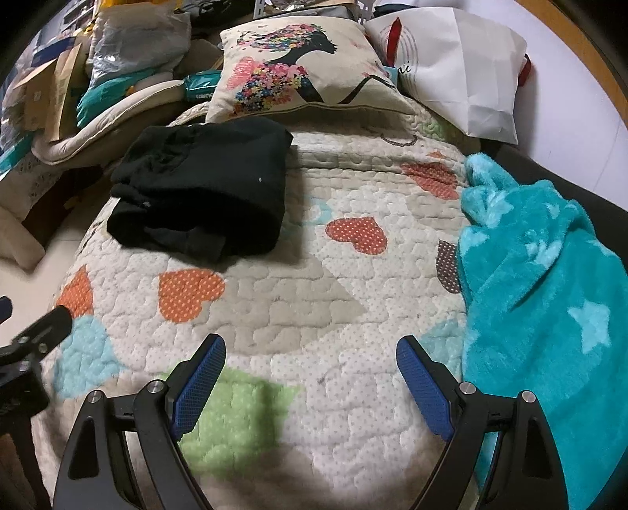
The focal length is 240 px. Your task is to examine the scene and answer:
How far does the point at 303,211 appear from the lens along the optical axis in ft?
0.851

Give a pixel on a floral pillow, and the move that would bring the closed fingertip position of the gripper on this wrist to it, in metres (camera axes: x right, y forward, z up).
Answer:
(298, 67), offset (-0.023, 0.181, 0.391)

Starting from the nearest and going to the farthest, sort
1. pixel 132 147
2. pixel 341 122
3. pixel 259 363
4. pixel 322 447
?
pixel 322 447 → pixel 259 363 → pixel 132 147 → pixel 341 122

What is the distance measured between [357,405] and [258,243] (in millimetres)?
150

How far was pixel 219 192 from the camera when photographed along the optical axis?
167 mm

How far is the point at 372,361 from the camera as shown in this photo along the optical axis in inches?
6.29

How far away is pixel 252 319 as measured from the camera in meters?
0.176

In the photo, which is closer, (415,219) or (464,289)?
(464,289)

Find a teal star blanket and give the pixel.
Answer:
(549, 283)

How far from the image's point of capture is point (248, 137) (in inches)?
9.34

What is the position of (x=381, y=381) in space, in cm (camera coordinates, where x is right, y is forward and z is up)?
(4.9, 15.0, -7.7)

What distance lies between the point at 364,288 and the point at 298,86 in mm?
356

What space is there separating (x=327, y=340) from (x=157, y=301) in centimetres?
14.2

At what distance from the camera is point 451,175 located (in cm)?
32.2

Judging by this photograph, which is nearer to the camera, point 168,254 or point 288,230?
point 168,254

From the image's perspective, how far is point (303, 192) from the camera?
279 millimetres

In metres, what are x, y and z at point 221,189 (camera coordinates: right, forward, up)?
(-0.068, 0.167, 0.062)

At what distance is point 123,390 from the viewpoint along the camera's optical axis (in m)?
0.119

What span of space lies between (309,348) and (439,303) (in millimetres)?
126

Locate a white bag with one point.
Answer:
(459, 71)
